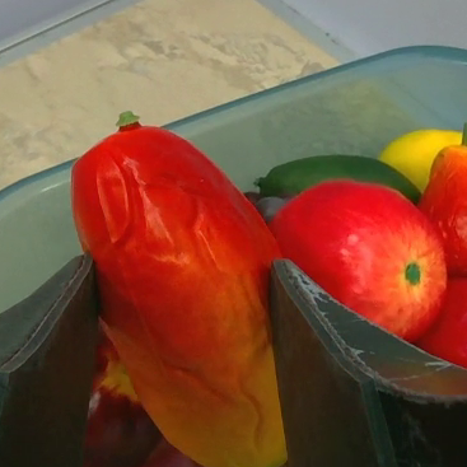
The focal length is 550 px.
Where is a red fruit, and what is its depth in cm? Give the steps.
Position in the image: (358, 239)
Edge pixels: (303, 192), (439, 305)
Size in the image = sqrt((439 - 303)^2 + (305 - 192)^2) = 177 px
Real size: about 7.2 cm
Depth = focal length * real size / size in the image = 550 * 7.2 / 177 = 22.4 cm
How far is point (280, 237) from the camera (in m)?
0.238
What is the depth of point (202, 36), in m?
0.456
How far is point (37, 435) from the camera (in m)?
0.080
